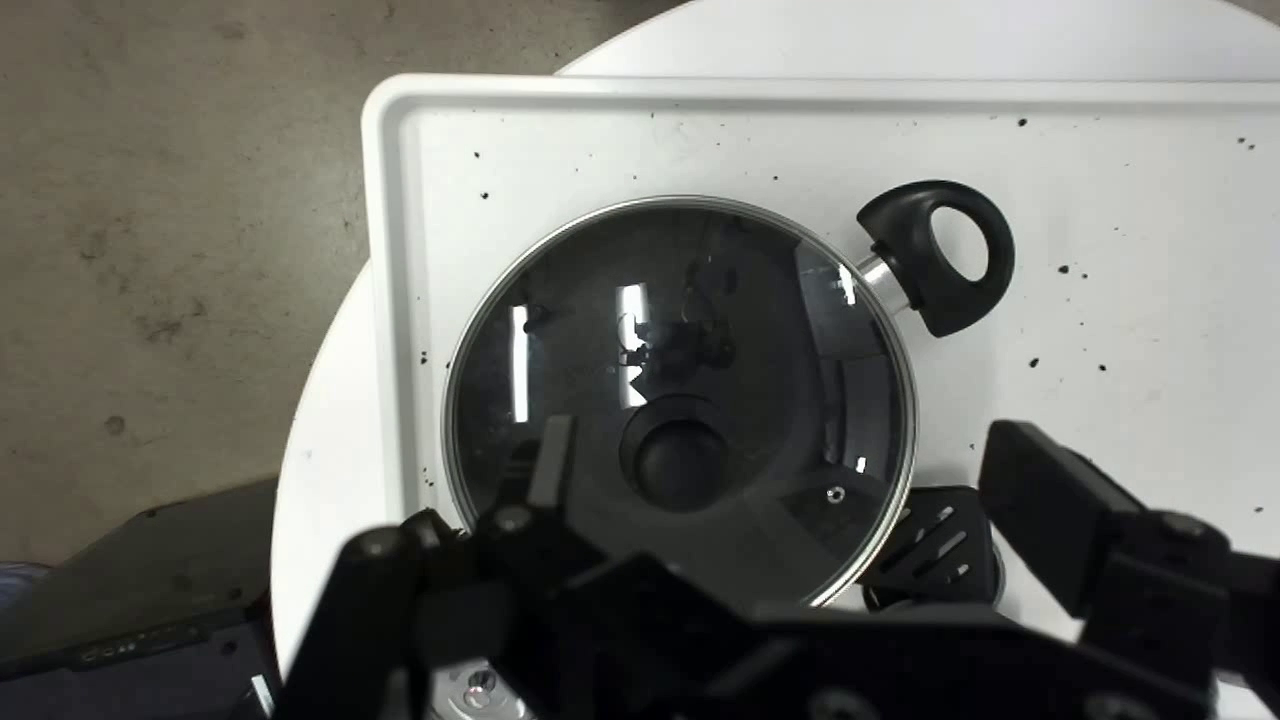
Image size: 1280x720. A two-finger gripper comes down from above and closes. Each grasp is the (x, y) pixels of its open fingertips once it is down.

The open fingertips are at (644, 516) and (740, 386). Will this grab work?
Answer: Yes

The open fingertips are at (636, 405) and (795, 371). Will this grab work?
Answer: No

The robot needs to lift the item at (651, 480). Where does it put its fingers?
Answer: [[599, 461], [756, 428]]

